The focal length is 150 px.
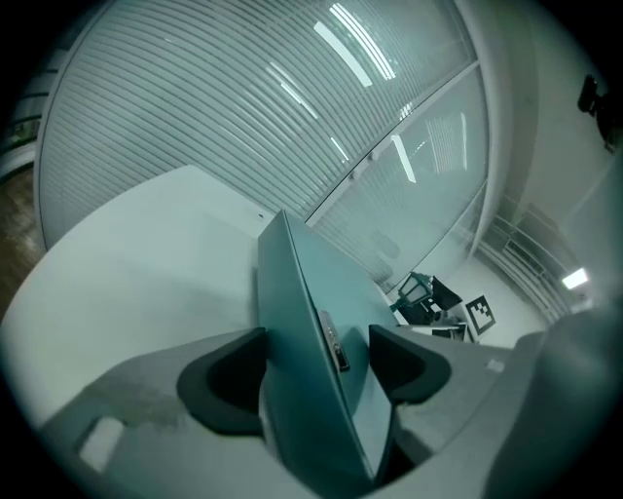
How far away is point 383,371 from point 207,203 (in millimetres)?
329

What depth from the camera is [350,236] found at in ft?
2.14

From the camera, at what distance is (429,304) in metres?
0.76

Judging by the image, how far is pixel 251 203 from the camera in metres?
0.38

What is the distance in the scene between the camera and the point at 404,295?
303 mm

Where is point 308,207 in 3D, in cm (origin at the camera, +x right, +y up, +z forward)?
(-2.2, 15.4, 50.0)

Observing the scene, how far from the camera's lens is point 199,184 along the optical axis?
0.794 feet

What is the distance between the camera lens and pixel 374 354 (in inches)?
3.68

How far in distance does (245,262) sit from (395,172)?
644 mm

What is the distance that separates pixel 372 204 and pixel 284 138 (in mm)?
421

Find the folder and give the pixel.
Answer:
(292,291)

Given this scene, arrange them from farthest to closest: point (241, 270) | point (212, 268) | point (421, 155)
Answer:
point (421, 155)
point (241, 270)
point (212, 268)

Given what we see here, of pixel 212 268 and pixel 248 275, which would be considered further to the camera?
pixel 248 275

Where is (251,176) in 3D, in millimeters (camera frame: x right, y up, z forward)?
(-179, 212, 375)

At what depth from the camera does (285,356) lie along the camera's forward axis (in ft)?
0.28

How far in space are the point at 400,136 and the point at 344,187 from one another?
12.56 inches

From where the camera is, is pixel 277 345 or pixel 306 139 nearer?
pixel 277 345

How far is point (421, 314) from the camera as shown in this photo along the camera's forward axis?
78.4 centimetres
